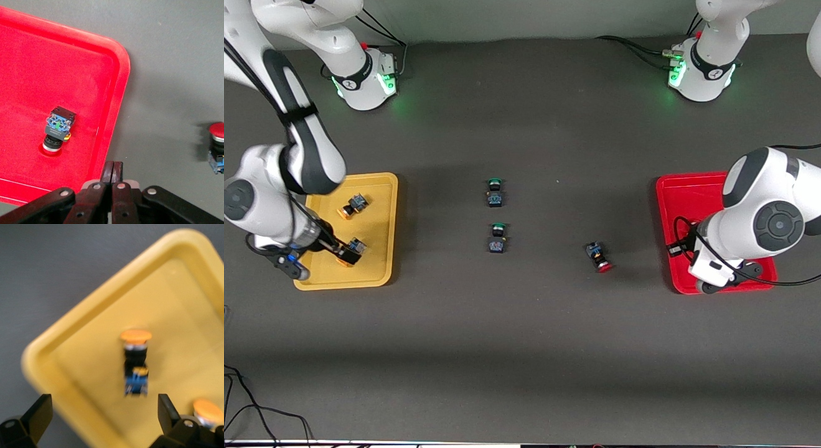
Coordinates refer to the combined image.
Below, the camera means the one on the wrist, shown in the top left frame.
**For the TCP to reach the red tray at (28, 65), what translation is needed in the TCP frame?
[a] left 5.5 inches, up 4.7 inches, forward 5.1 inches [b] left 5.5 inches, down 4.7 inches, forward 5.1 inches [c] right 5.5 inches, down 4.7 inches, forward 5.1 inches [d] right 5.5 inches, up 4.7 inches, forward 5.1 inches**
a

